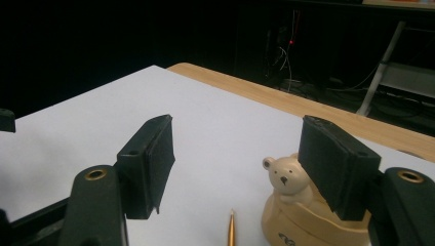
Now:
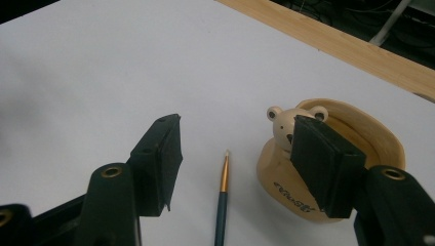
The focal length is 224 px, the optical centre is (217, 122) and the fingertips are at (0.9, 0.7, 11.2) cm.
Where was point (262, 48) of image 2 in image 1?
[255, 120]
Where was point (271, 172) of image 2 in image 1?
[274, 223]
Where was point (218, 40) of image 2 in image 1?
[217, 116]
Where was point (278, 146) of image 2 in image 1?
[277, 192]
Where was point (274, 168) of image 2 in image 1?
[276, 218]
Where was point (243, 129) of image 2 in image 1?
[245, 190]
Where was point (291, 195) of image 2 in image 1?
[296, 244]
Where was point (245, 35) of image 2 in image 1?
[240, 111]
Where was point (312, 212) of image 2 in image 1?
out of view
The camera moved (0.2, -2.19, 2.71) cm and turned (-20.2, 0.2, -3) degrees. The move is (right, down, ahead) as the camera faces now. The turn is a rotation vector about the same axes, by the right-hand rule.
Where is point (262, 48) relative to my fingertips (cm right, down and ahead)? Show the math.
In image 1: (255, 120)
Lens distortion: small
Without the rotation = (255, 120) rotated by (20.2, -0.2, 3) degrees = (259, 40)
Disparity in y = 40 − 48 = -8 px, too small to triangulate
Depth by eye ≈ 32.0 cm
Right of the camera = (x − centre x) × depth ÷ focal length = (262 − 217) × 32.0 ÷ 224 = 6.4 cm
Down from the camera = (y − centre y) × depth ÷ focal length = (48 − 122) × 32.0 ÷ 224 = -10.6 cm
From the fingertips = (right, down, depth) − fingertips = (6.4, -10.6, 32.0) − (0.9, 0.7, 11.2) = (5.5, -11.3, 20.8) cm
Would the fingertips close on that exact spot? no
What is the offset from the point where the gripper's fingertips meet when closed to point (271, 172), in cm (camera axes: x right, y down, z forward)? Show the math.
In image 1: (274, 223)
Lens distortion: small
Without the rotation = (274, 223) rotated by (20.2, -0.2, 3) degrees = (265, 140)
Disparity in y = 140 − 172 = -32 px
Pixels from centre = 140 − 122 = 18 px
Depth = (focal length × move down − pixels from centre × move ahead) ÷ disparity = (224 × (-2.19) − 18 × 2.71) ÷ (-32) = (-490.56 − 48.78) ÷ (-32) = -539.34 ÷ (-32) = 16.9 cm
Right of the camera = (x − centre x) × depth ÷ focal length = (271 − 217) × 16.9 ÷ 224 = 4.1 cm
Down from the camera = (y − centre y) × depth ÷ focal length = (172 − 122) × 16.9 ÷ 224 = 3.8 cm
From the fingertips = (right, down, depth) − fingertips = (4.1, 3.8, 16.9) − (0.9, 0.7, 11.2) = (3.2, 3.1, 5.7) cm
Would the fingertips close on that exact spot? no
